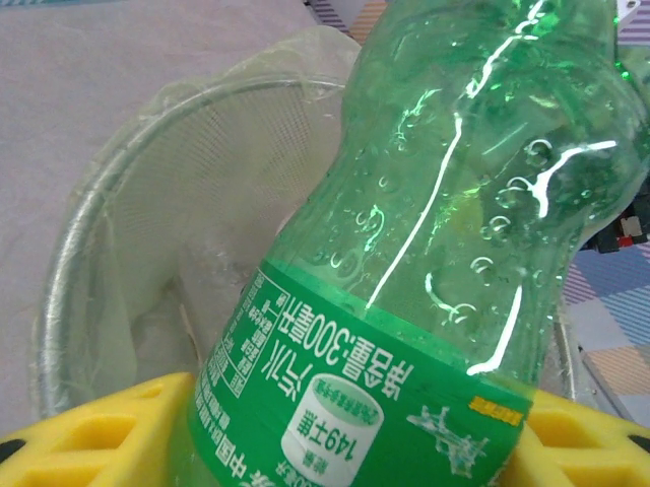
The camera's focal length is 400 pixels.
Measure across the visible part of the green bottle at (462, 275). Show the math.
Physical span ≈ 4.5 cm
Edges: (308, 201), (550, 317)
Span in the image = √((550 − 308)² + (317 − 201)²) = 268 px
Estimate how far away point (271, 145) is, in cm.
21.5
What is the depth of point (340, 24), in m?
0.730
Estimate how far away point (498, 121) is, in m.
0.066
